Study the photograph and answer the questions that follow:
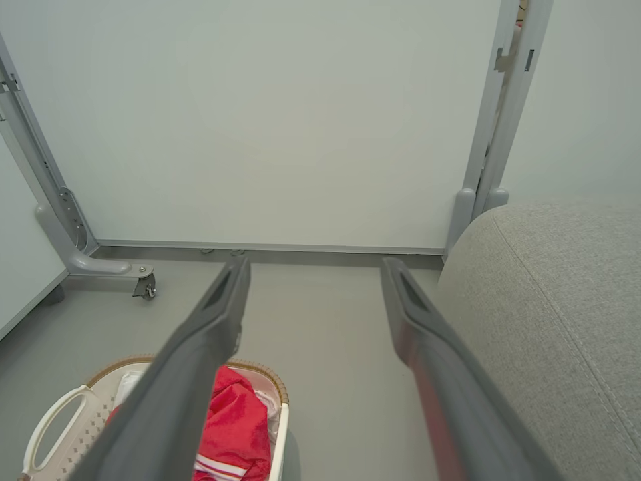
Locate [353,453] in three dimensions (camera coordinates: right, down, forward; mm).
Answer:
(50, 328, 504)

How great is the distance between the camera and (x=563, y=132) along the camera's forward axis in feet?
2.13

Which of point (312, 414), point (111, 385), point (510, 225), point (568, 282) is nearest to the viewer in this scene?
point (568, 282)

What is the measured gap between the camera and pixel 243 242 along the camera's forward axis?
0.85m

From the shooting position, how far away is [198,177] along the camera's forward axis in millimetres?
751

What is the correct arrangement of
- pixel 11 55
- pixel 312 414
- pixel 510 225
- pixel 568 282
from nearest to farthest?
pixel 568 282 → pixel 510 225 → pixel 312 414 → pixel 11 55

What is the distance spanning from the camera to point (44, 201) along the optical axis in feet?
2.25

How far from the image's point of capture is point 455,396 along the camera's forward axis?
67 millimetres

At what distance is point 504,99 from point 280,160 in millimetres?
452

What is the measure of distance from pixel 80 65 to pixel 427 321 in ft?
2.75

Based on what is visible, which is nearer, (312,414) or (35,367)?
(312,414)

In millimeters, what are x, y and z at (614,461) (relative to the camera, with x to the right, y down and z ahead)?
(192, 144, 213)

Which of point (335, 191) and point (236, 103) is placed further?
point (335, 191)

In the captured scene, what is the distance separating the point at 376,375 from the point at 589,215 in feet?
1.36

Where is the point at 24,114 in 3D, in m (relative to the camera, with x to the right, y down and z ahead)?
(-0.662, -0.282, 0.674)

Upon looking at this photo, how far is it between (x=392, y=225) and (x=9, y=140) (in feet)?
2.73

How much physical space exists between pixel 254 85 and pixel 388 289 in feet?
2.09

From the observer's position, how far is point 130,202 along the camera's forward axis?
801 millimetres

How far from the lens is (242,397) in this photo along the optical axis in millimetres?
430

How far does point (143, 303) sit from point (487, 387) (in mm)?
862

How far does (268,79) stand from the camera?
627mm

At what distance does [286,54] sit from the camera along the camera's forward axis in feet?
1.98

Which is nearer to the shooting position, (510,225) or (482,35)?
(510,225)
